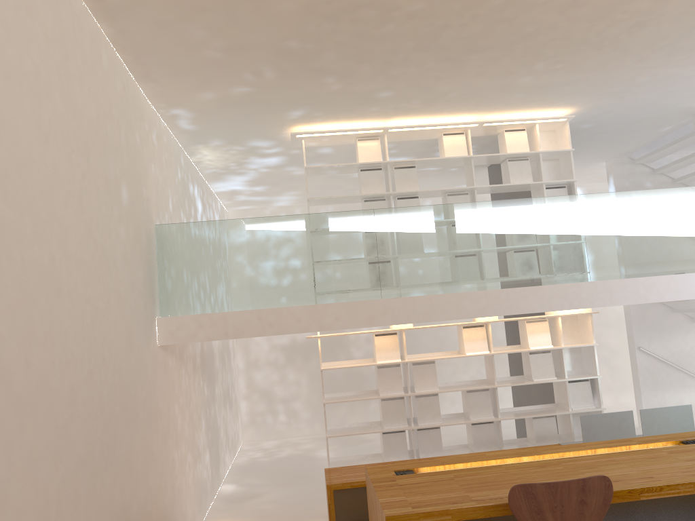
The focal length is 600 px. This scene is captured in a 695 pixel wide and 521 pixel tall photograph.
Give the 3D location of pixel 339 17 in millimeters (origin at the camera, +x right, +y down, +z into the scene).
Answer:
(-58, -1663, 4114)

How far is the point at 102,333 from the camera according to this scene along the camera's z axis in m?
3.49

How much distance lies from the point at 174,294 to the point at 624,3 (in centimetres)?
403

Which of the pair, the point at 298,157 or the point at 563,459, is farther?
the point at 298,157

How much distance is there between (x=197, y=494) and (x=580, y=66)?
532 cm

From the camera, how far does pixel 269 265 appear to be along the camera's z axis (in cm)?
500

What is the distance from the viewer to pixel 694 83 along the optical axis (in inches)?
229

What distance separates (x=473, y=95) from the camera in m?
5.67

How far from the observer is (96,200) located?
11.7 feet

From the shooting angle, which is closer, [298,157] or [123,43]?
[123,43]

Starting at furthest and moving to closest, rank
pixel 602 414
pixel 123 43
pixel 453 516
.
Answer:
pixel 602 414 → pixel 123 43 → pixel 453 516

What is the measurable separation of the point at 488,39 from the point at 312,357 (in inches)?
263

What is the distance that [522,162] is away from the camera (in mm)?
6473

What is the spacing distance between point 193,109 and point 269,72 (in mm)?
981

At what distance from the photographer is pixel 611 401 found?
10.4 metres

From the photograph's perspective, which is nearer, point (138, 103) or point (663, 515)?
point (663, 515)

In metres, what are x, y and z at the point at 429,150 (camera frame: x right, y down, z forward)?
(1.02, -1.37, 7.50)

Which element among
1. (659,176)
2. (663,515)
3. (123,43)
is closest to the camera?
(663,515)

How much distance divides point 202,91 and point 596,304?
12.3ft

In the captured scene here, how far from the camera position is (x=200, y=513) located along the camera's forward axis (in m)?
5.97

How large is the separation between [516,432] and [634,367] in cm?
193

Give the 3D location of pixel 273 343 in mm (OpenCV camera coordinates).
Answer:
(-1247, 1395, 10101)

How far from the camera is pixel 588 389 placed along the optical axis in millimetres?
6275
